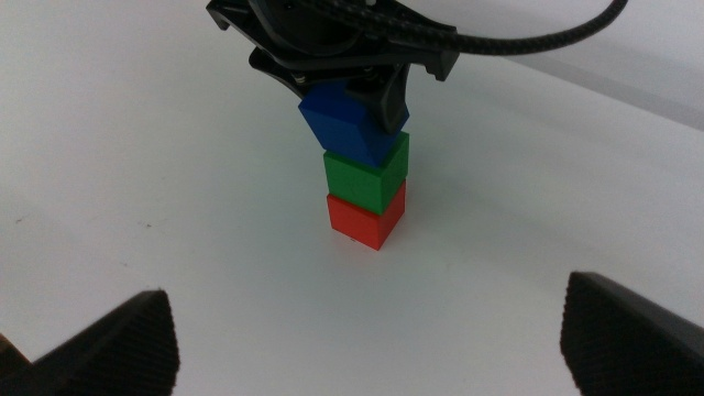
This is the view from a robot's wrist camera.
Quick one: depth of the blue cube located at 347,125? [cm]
31.1 cm
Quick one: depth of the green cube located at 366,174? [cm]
36.7 cm
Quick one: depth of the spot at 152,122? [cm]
54.2 cm
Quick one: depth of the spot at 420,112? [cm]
53.9 cm
